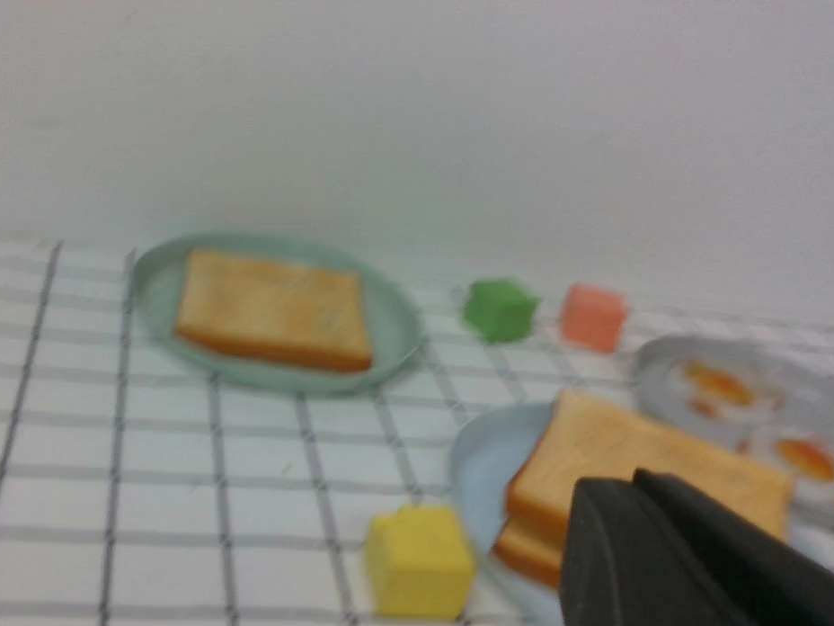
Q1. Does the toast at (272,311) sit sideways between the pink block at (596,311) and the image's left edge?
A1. Yes

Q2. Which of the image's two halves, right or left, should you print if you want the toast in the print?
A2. Left

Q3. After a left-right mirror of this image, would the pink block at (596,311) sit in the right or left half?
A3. Left

